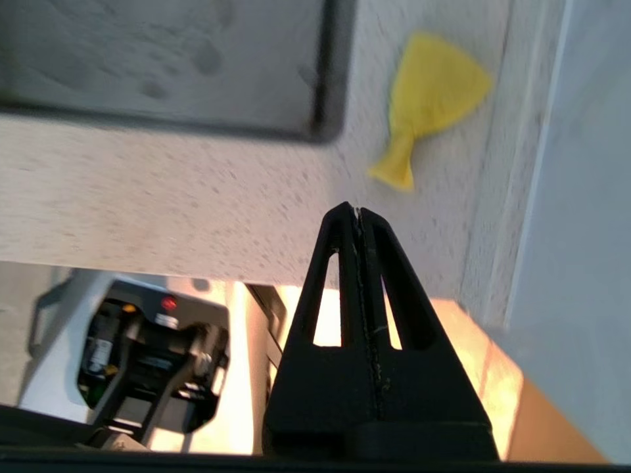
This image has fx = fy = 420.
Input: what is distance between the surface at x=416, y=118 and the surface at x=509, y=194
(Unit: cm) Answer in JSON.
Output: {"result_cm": 8.4}
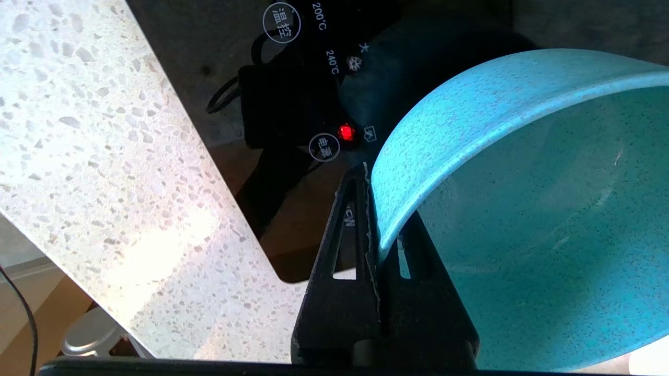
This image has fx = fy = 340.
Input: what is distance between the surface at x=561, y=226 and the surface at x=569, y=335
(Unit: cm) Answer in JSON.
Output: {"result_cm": 4.8}
